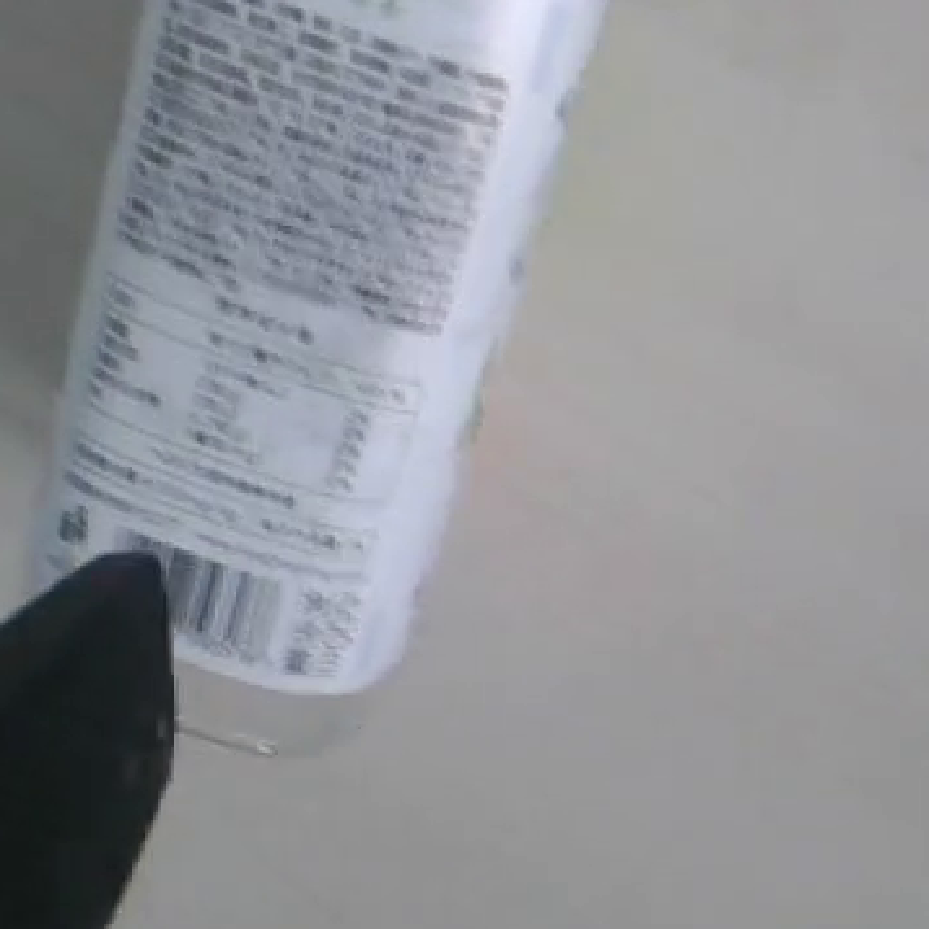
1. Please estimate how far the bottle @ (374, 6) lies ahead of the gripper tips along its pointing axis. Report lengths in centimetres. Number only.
6.7
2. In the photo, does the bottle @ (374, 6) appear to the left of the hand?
Yes.
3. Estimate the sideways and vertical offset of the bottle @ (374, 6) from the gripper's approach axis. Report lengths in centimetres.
left: 2.5; up: 5.0
